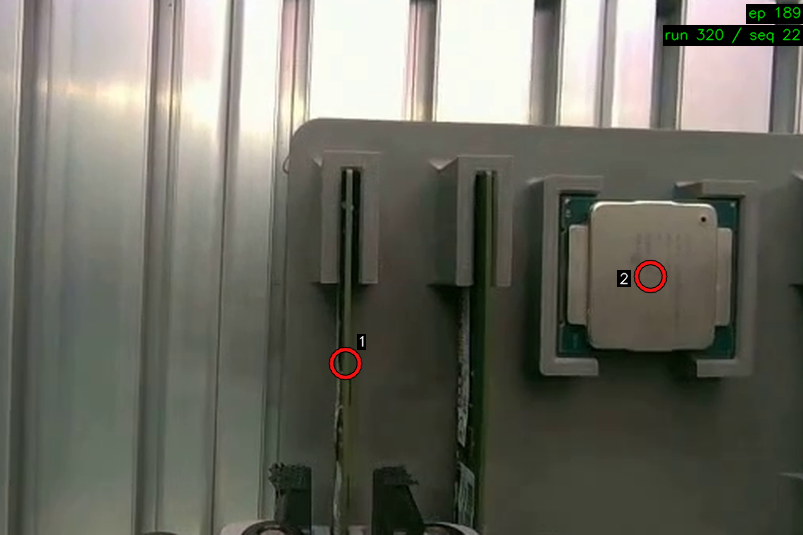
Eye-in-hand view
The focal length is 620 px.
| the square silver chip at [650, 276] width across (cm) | 3.8 |
